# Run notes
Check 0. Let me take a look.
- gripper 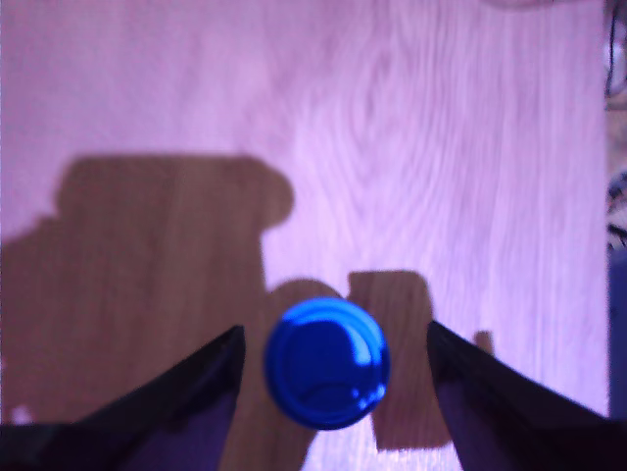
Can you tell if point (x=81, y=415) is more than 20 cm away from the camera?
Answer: no
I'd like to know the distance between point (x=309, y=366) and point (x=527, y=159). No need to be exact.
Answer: About 13 cm apart.
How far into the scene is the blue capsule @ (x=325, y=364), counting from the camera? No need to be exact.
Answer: 13 cm from the camera.
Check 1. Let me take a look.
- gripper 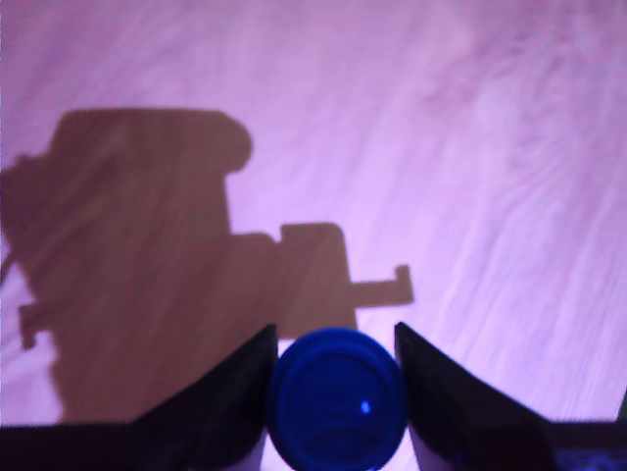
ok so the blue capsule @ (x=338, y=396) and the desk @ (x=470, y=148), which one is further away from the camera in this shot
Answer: The farther one is the desk.
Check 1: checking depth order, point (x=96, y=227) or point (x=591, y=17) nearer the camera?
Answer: The closer one is point (x=96, y=227).
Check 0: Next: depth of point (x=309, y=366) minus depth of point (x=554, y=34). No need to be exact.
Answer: Around -7 cm, I think.
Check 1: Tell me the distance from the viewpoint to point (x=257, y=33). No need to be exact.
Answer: 23 cm, roughly.
